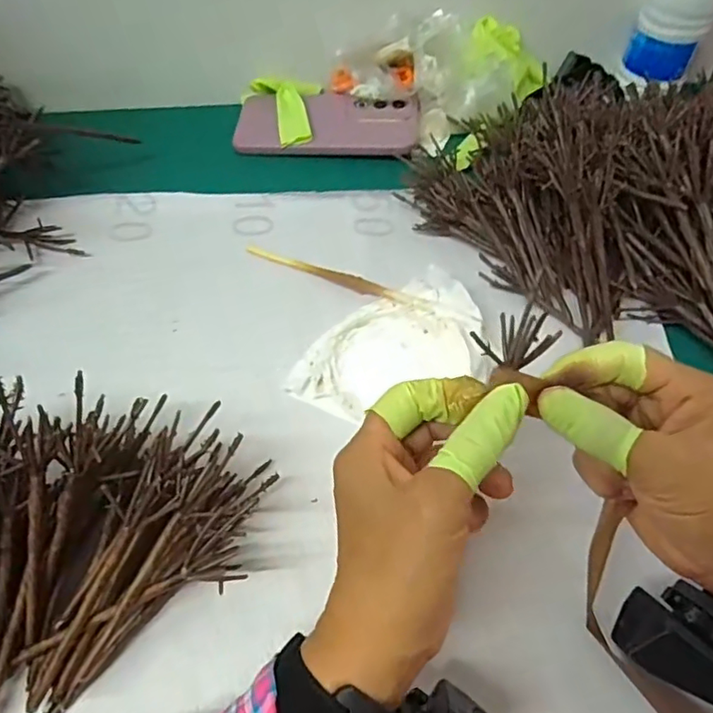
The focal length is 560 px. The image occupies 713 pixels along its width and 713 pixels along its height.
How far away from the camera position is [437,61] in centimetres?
50.7

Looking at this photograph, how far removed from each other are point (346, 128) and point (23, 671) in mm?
458

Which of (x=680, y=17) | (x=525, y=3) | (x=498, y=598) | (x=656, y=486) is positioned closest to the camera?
(x=656, y=486)

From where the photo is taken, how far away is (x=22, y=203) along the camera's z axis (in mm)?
470

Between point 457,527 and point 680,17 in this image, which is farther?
point 680,17

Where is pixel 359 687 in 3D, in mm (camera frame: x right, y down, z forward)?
(1, 118, 199)

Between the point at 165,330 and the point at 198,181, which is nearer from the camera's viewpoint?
the point at 165,330

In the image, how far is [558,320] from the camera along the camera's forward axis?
1.306 feet

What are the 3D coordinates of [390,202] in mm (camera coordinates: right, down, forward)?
(28, -127, 463)

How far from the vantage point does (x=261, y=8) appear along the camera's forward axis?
31.82 inches

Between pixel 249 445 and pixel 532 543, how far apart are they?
0.573ft

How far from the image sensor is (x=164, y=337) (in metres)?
0.391

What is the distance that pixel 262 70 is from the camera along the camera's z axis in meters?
0.844

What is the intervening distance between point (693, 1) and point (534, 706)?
1.748 ft

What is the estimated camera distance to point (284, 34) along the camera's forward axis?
83.1cm

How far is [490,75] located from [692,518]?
38.0 centimetres

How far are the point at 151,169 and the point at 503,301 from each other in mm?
324

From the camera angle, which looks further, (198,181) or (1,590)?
(198,181)

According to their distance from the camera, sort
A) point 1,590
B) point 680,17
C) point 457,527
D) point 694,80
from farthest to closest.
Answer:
1. point 694,80
2. point 680,17
3. point 1,590
4. point 457,527

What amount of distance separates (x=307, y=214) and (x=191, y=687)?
339 mm

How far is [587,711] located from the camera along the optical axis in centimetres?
26.8

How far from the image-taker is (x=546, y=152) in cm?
40.8

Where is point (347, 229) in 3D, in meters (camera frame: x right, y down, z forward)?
(-0.007, -0.103, 0.452)
